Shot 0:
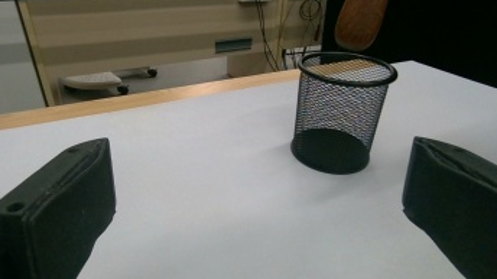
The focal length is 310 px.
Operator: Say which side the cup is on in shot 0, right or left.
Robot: Right
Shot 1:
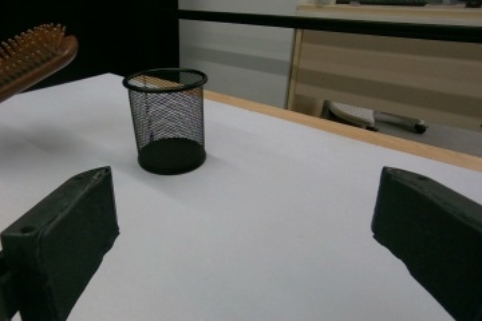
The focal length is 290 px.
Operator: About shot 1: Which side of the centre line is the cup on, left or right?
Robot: Left
